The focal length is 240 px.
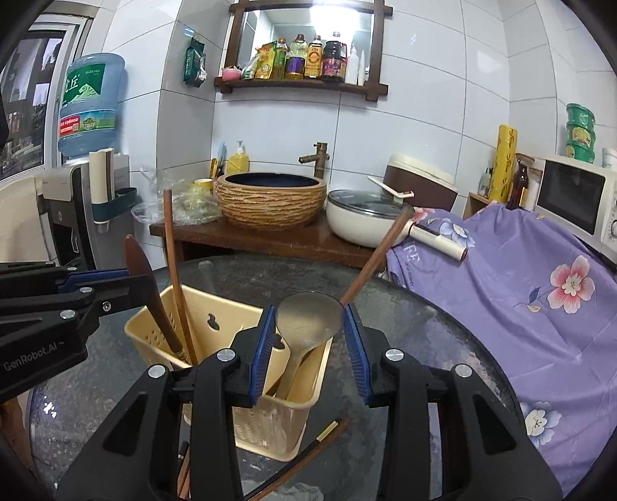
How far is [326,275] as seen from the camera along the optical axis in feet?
1.779

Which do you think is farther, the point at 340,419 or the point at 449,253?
the point at 449,253

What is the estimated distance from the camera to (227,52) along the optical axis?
2.601 feet

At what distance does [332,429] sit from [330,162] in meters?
0.988

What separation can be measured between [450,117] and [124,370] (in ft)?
4.423

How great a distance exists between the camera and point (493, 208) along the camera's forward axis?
728mm

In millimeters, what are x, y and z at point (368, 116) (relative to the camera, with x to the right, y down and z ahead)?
(265, -576, 898)

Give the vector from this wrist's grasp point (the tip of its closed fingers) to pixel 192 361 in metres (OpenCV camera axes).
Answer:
(-0.109, 0.070, 0.056)

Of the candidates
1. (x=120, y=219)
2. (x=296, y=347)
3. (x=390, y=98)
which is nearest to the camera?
(x=296, y=347)

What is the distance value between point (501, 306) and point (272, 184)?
92.1 cm

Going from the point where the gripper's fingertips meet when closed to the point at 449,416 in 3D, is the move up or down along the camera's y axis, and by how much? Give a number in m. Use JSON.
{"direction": "down", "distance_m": 0.019}

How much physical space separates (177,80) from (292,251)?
779 mm

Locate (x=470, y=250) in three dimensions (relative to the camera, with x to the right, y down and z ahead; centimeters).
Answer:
(44.9, 0.5, 54.5)

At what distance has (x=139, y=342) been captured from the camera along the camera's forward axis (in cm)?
12.3

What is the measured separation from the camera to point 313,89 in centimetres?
87.5

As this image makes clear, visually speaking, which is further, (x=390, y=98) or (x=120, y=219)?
(x=390, y=98)

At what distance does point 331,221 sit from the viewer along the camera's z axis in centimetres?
71.5

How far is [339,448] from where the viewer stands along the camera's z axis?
19.0cm

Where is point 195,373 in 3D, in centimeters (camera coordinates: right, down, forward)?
(-4.1, 4.5, 7.1)

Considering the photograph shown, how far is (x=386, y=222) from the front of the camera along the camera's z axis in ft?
2.026

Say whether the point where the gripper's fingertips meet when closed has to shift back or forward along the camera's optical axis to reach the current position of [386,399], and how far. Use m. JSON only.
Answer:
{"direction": "back", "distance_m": 0.065}

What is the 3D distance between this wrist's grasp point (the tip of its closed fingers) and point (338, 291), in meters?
0.367

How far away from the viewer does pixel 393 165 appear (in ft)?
2.665

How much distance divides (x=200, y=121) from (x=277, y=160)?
40.6cm

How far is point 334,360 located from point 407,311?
204 millimetres

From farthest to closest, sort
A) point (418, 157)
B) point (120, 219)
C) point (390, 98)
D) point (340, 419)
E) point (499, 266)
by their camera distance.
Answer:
point (418, 157), point (390, 98), point (120, 219), point (499, 266), point (340, 419)

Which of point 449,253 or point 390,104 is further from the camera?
point 390,104
